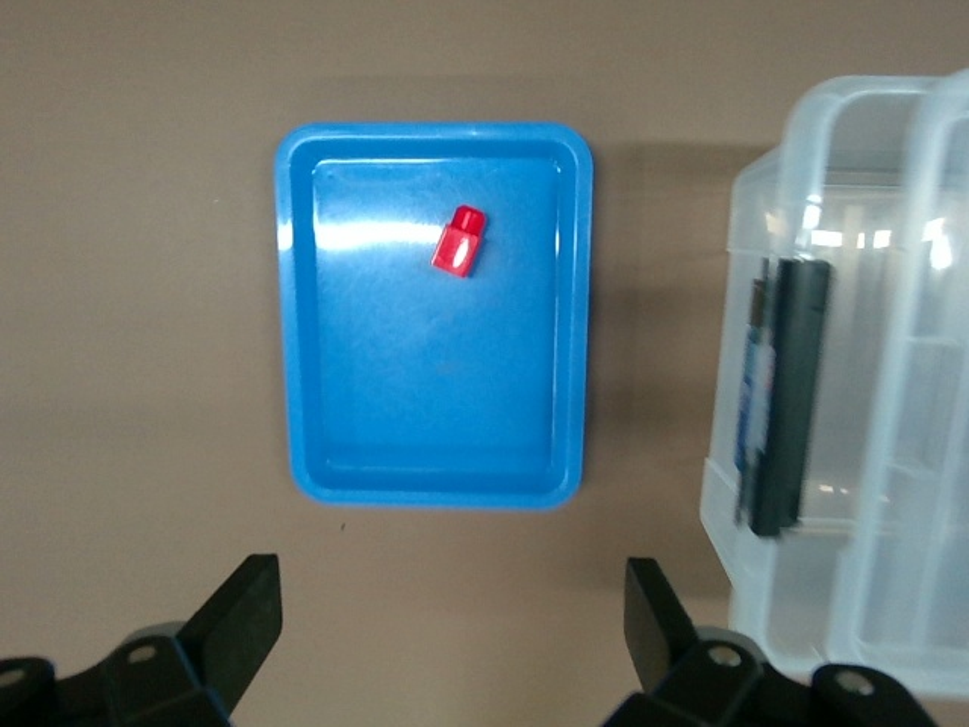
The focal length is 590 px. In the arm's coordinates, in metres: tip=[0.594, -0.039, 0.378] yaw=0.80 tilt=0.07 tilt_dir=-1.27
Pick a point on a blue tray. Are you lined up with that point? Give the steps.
Blue tray: at (435, 385)
Spot straight below the gripper: (491, 377)
Gap right in the picture ≈ -0.052 m
Gap up in the picture ≈ -0.007 m
Picture right, in the arm's axes = (cos(yaw), sin(yaw)) = (cos(0.80), sin(0.80)) = (0.697, 0.717)
Picture up, in the arm's axes = (-sin(yaw), cos(yaw)) = (-0.717, 0.697)
Move = gap right · picture right + gap up · picture up = -0.052 · (0.697, 0.717) + (-0.007) · (-0.717, 0.697) = (-0.031, -0.042) m
Goal = tip + move = (0.594, -0.039) + (-0.031, -0.042) = (0.563, -0.081) m
Length of the move = √((-0.031)² + (-0.042)²) = 0.052 m
Lined up (within 0.02 m)? 0.052 ≥ 0.02, so no
